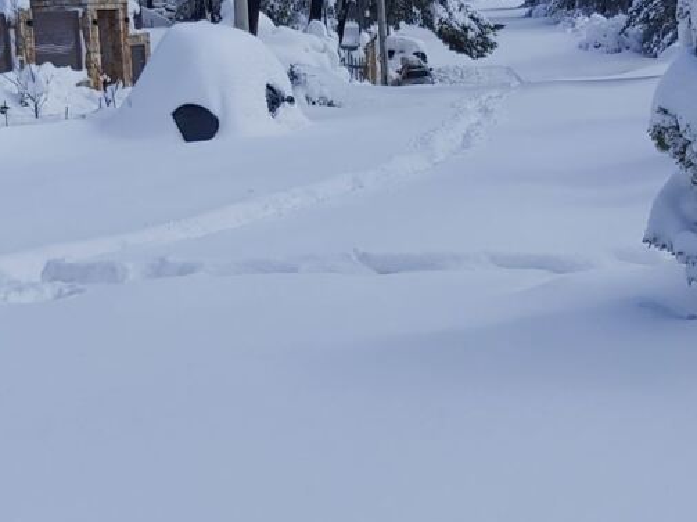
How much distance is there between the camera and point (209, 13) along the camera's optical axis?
3759cm

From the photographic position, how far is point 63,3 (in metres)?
22.8

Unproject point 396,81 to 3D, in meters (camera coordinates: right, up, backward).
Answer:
(1.58, 5.85, -38.24)

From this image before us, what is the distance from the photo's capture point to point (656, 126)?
5.91 meters

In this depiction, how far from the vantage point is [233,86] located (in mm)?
17294

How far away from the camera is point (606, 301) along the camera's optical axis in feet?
20.8

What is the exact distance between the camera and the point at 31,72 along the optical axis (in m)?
20.7

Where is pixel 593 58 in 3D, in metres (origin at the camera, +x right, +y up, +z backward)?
(9.37, 7.73, -44.76)

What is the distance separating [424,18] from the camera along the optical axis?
3797 cm

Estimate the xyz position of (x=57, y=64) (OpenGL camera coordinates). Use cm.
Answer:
(-549, 372, -2247)

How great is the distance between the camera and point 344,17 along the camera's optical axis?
39.3 m

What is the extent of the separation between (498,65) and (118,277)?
38.5 meters

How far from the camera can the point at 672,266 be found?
7.07m
